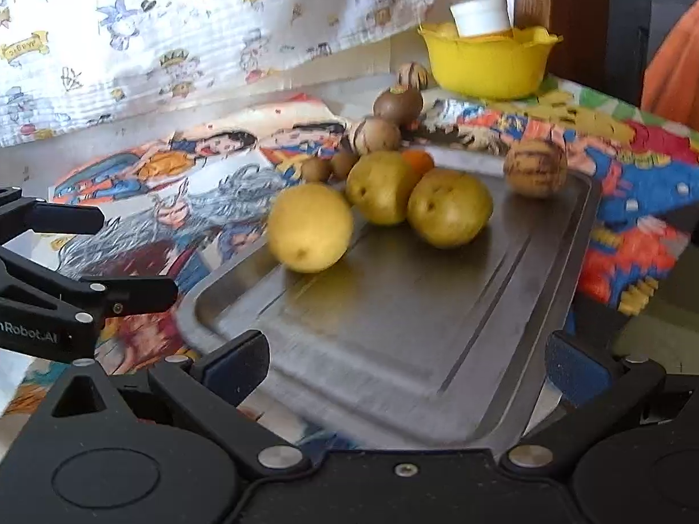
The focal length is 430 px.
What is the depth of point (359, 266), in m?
0.28
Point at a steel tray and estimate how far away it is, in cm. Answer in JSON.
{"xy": [409, 343], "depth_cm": 22.1}
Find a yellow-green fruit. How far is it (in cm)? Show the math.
Pixel: (311, 222)
Endpoints: (296, 271), (323, 184)
Span in pixels = √((323 - 296)² + (271 - 184)²) = 91 px
True span ≈ 5.7 cm
Distance = focal length · true span / span in pixels = 430 · 5.7 / 91 = 26.9 cm
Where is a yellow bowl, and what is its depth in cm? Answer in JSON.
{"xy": [495, 67], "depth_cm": 54.2}
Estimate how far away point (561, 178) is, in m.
0.33
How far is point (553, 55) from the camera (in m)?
0.68
